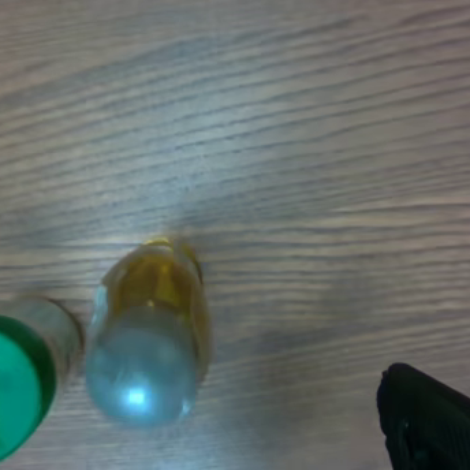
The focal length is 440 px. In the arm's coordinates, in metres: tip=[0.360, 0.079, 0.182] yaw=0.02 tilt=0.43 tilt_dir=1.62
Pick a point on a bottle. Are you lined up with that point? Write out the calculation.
Bottle: at (148, 360)
Going straight down, the gripper lands at: (170, 347)
Error right in the image ≈ -0.006 m
Error up in the image ≈ -0.003 m
Image right, in the arm's axes = (cos(yaw), sin(yaw)) = (cos(0.02), sin(0.02)) = (1.000, 0.020)
Image up, in the arm's axes = (-sin(yaw), cos(yaw)) = (-0.020, 1.000)
Move = error right * image right + error up * image up = -0.006 * (1.000, 0.020) + (-0.003) * (-0.020, 1.000) = (-0.006, -0.003) m
Goal = tip + move = (0.360, 0.079) + (-0.006, -0.003) = (0.354, 0.076) m
Distance to move = sqrt((-0.006)^2 + (-0.003)^2) = 0.007 m
Lined up (within 0.02 m)? 0.007 < 0.02, so yes
